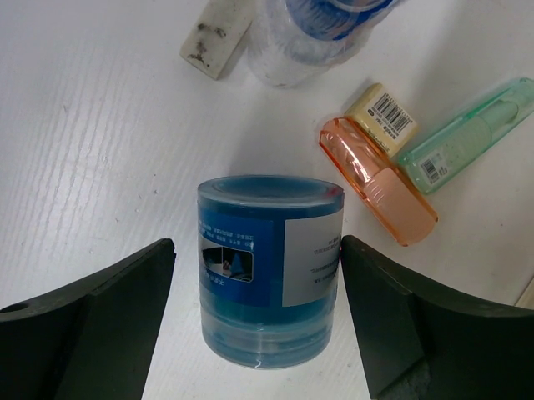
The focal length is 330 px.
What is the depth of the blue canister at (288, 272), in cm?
13.3
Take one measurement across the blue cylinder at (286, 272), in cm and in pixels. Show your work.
Actual span ≈ 5.7 cm
Endpoints: (199, 268), (338, 275)
Apparent span = √((338 - 199)² + (275 - 268)²) = 139 px
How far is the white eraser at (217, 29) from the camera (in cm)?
14.3
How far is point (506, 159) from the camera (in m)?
0.19
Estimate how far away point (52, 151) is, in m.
0.16
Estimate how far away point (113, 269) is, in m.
0.11
